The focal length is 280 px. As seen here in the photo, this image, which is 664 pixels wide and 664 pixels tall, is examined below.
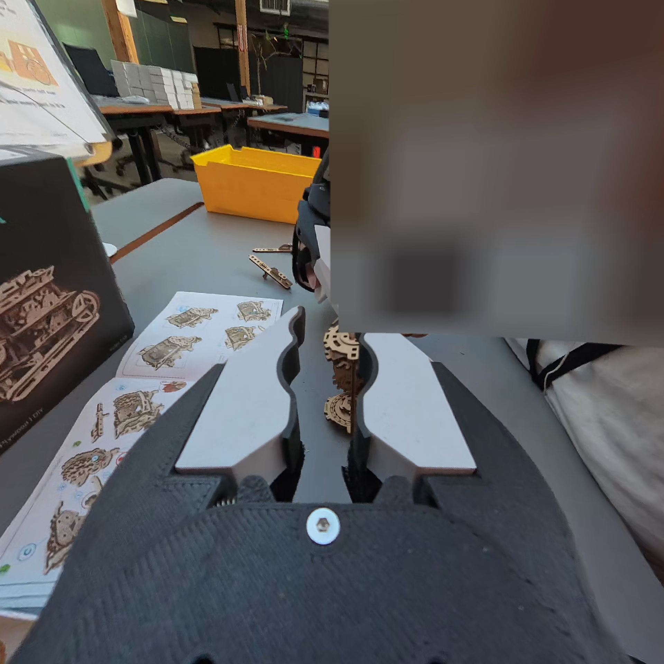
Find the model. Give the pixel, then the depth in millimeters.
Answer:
(341,377), 220 millimeters

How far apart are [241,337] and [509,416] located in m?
0.297

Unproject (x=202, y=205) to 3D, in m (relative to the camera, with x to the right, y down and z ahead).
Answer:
(-0.298, -0.290, 0.640)

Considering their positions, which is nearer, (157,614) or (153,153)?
(157,614)

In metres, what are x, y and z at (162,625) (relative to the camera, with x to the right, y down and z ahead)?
(-0.024, 0.042, 0.040)

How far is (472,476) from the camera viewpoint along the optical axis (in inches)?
2.43

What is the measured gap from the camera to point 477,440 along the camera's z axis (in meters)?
0.069

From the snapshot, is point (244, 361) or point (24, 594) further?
point (24, 594)

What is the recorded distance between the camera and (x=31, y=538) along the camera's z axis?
0.166 m

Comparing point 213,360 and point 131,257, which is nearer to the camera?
point 213,360

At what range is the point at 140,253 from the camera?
1.451ft

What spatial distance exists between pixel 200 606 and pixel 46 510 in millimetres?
221

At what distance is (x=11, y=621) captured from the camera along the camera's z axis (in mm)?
142

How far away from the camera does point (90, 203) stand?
228.7 cm

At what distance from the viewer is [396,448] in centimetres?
6.7

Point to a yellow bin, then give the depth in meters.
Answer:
(255, 186), 0.566 meters

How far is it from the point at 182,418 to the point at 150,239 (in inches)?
20.68

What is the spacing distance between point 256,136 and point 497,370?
16.665ft

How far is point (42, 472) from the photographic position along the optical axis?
0.196m
